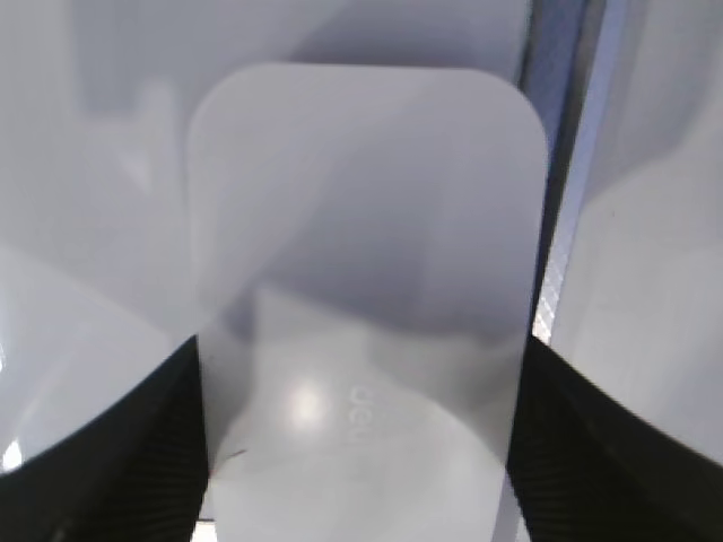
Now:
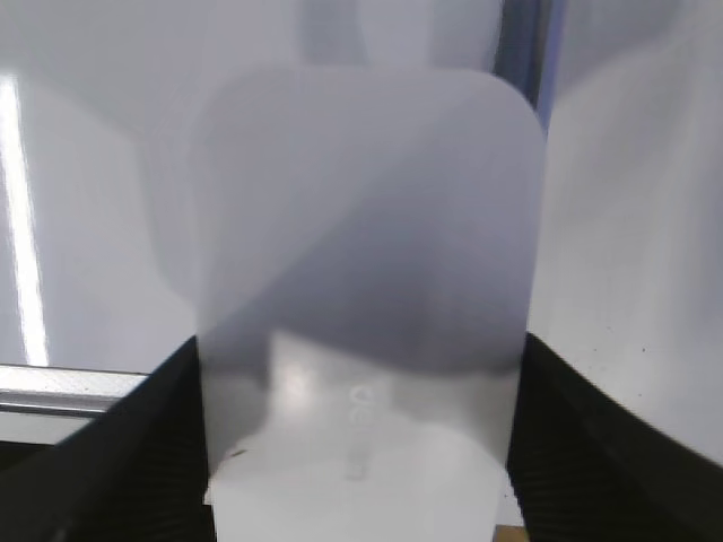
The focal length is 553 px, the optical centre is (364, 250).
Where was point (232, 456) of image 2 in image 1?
moved
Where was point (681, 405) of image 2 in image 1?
hidden
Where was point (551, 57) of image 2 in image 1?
[588, 117]
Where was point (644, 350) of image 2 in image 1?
hidden
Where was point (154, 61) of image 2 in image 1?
[3, 110]
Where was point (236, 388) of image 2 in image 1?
moved
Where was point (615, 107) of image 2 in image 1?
[662, 176]
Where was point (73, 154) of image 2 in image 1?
out of view
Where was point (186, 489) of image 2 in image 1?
on the gripper
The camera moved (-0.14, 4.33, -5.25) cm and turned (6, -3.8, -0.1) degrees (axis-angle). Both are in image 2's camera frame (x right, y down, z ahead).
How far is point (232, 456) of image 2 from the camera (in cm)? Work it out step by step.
Same point in image 1: it moved, so can't triangulate
Depth ≈ 11.0 cm
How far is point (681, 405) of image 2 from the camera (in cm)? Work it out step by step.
Same point in image 1: hidden, so can't triangulate
Depth ≈ 21.6 cm
